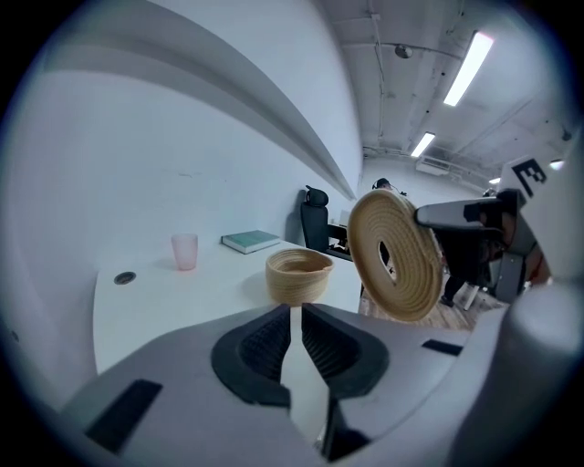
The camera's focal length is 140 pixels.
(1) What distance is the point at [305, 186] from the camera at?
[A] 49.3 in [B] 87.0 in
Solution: [A] 49.3 in
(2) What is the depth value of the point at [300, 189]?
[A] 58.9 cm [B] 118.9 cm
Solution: [B] 118.9 cm
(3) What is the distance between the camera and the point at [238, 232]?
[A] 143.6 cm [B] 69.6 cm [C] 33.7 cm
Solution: [B] 69.6 cm
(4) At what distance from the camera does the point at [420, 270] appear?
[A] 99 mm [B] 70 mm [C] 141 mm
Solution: [C] 141 mm
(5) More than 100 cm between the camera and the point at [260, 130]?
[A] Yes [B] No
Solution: [B] No
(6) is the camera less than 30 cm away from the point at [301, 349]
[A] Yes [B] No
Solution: [A] Yes
